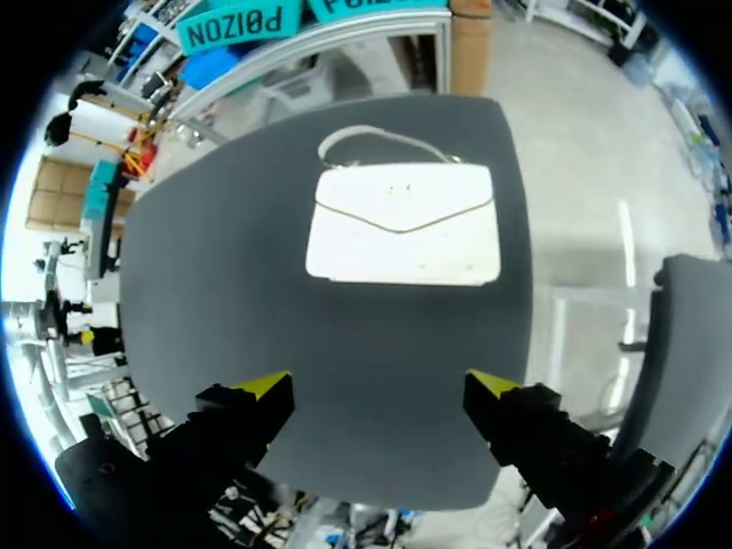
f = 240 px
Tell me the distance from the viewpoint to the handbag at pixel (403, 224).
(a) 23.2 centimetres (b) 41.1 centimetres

(a)

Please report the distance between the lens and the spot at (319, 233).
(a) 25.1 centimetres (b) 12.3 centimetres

(a)

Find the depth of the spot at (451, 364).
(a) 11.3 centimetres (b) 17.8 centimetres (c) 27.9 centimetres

(c)

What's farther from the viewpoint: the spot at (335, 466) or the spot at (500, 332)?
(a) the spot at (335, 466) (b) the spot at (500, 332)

(a)

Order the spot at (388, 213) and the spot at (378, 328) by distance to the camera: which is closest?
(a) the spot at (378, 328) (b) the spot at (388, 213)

(b)

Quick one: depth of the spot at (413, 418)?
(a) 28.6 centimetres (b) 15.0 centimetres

(a)

